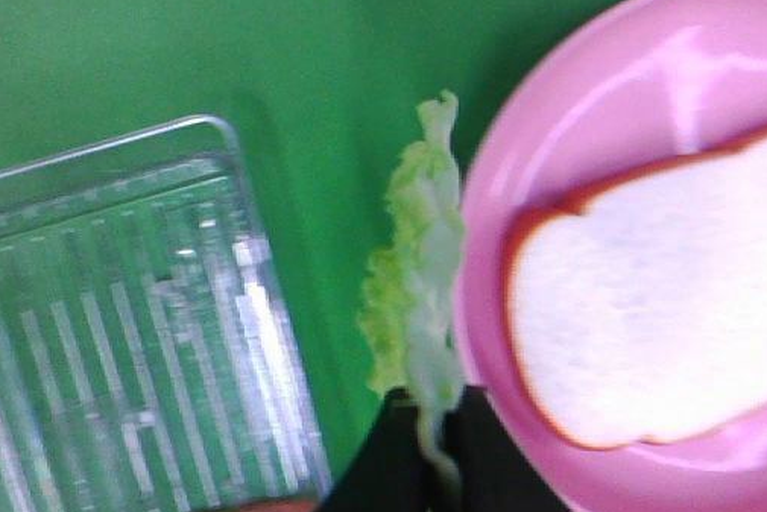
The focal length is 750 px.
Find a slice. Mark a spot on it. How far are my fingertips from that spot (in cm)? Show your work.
Where the fingertips would meet: pixel (431, 440), depth ≈ 12.1 cm
Slice: pixel (682, 295), depth ≈ 26.8 cm
Ahead = object depth - fingertip depth = 26.8 - 12.1 = 14.7 cm
Right of the fingertips ≈ 8.9 cm
Down from the fingertips ≈ -1.3 cm
Straight-line distance = √(ahead² + right² + down²) = √(14.7² + 8.9² + (-1.3)²) = 17.2 cm
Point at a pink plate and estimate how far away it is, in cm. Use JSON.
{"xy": [710, 56], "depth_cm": 27.7}
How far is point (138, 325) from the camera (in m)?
0.278
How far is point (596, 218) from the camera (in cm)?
26.5
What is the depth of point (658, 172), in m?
0.267
